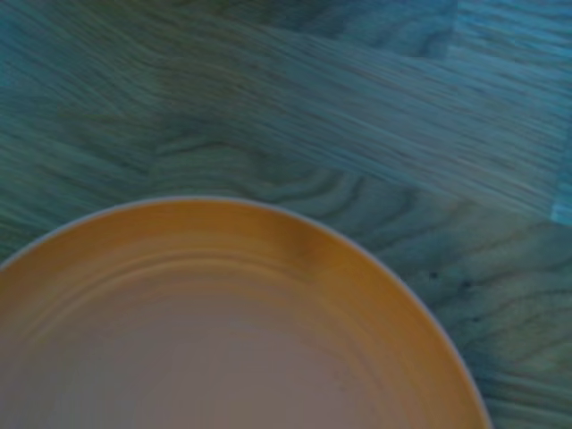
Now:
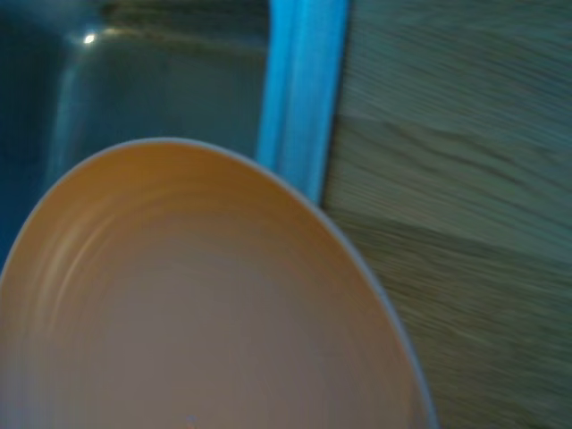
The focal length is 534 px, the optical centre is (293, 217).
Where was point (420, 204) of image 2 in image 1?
out of view
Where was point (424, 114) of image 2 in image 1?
out of view
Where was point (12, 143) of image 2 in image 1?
out of view
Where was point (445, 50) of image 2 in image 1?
out of view
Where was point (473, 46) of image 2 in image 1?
out of view
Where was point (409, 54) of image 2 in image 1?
out of view
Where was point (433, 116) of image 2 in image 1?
out of view
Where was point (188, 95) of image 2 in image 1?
out of view
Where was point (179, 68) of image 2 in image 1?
out of view
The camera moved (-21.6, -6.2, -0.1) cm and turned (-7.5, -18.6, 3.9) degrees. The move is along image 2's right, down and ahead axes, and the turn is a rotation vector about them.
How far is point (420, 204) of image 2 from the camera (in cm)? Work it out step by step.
Same point in image 1: out of view, so can't triangulate
Depth ~ 28.5 cm
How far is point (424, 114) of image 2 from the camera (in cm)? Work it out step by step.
Same point in image 1: out of view, so can't triangulate
Depth ~ 28.4 cm
